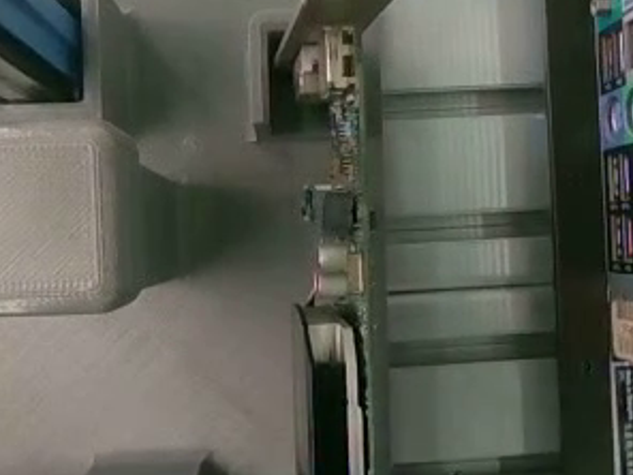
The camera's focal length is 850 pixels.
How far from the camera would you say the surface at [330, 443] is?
Approximately 0.188 metres.
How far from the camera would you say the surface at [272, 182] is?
Approximately 0.265 metres.
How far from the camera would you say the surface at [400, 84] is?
Approximately 0.272 metres.
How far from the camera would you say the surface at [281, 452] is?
Approximately 0.267 metres.
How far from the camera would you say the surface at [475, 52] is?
Approximately 0.271 metres.
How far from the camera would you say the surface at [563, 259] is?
Approximately 0.254 metres.
